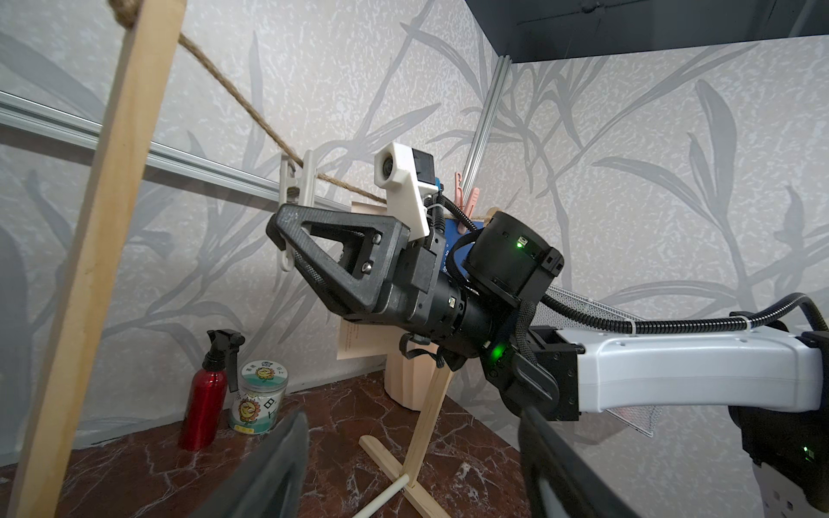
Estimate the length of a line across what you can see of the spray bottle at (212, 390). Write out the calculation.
True size ~ 19.0 cm
Edge pixels: (194, 451), (232, 329)
Apparent size = sqrt((232 - 194)**2 + (451 - 329)**2) = 128 px
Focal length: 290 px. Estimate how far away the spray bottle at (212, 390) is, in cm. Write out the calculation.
Depth = focal length * true size / apparent size = 290 * 19.0 / 128 = 43.0 cm
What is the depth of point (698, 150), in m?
0.617
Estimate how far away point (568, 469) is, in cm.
6.7
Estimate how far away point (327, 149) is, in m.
0.580
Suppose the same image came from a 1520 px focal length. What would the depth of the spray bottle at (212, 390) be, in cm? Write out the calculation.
Depth = focal length * true size / apparent size = 1520 * 19.0 / 128 = 225.6 cm
